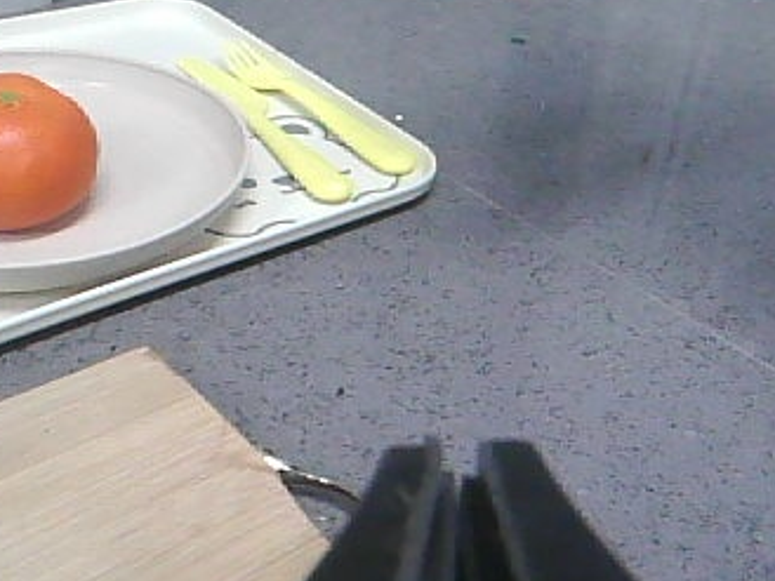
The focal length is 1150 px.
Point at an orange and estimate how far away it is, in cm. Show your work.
Pixel: (8, 149)
Opposite edges: (8, 74), (8, 229)
Apparent size = 229 - 74 = 155 px
Physical size ≈ 6.6 cm
Distance = focal length · physical size / apparent size = 1150 · 6.6 / 155 = 49.0 cm
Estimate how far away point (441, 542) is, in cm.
10.7
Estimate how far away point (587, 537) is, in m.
0.10
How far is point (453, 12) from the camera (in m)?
0.79
